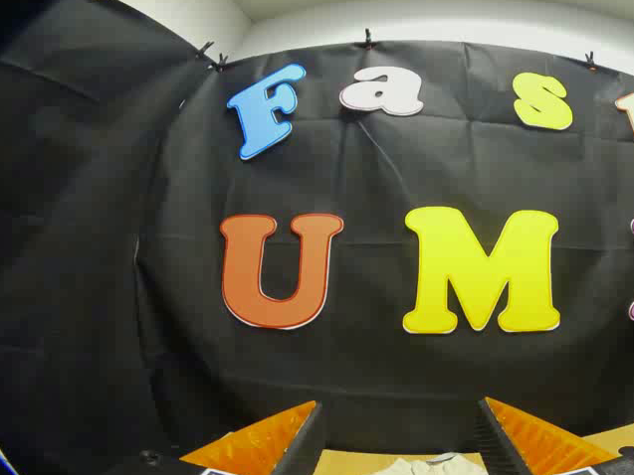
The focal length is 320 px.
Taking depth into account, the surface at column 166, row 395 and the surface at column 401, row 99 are 1058 mm apart.
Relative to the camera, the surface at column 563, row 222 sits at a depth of 524 mm.
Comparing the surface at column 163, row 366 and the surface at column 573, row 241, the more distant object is the surface at column 163, row 366.
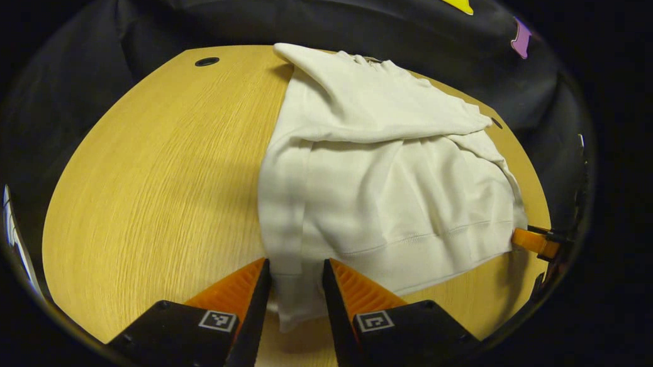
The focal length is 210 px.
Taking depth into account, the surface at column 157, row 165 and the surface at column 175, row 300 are 146 mm apart.
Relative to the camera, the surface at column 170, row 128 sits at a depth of 177 mm.
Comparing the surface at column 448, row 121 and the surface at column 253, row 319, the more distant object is the surface at column 448, row 121.
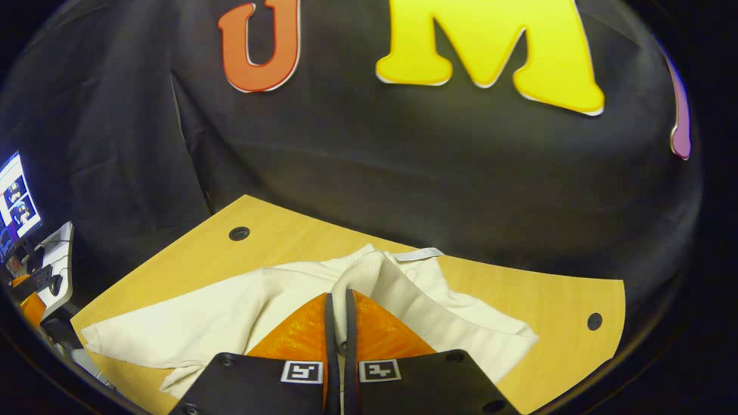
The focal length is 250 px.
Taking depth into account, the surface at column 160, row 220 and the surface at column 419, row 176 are 944 mm apart.
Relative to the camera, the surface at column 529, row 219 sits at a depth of 380 mm.
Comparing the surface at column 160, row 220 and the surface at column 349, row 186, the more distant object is the surface at column 160, row 220.
